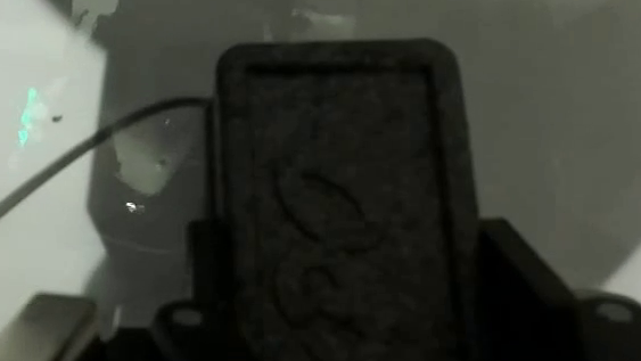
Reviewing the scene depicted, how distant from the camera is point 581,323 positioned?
13.0cm

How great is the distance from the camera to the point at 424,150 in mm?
162

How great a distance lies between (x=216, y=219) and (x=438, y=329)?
0.151 ft

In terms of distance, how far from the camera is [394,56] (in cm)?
16.9

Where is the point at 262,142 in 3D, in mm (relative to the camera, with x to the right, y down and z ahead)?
(-11, -7, 158)

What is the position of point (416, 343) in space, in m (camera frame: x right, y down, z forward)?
(0.016, 0.028, 0.149)

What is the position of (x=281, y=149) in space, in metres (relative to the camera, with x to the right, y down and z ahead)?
(-0.008, -0.006, 0.158)

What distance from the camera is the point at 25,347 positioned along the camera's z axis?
10.9 centimetres

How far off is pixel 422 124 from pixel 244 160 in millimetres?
35

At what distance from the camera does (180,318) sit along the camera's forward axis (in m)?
0.121

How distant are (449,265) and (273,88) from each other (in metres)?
0.047

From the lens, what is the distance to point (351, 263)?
5.96 inches

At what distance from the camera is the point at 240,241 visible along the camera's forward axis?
0.150 metres

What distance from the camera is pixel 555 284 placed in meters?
0.144

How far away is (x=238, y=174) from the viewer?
0.155 metres
